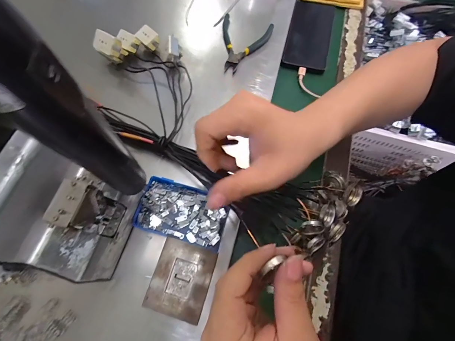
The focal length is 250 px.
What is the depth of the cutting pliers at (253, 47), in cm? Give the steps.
Edges: (226, 13), (225, 71)
Real size parallel to the image plane ≈ 9.9 cm
Size in the image = √((226 - 225)² + (71 - 13)²) = 58 px
Distance from the camera = focal length × real size / size in the image = 250 × 9.9 / 58 = 42.7 cm
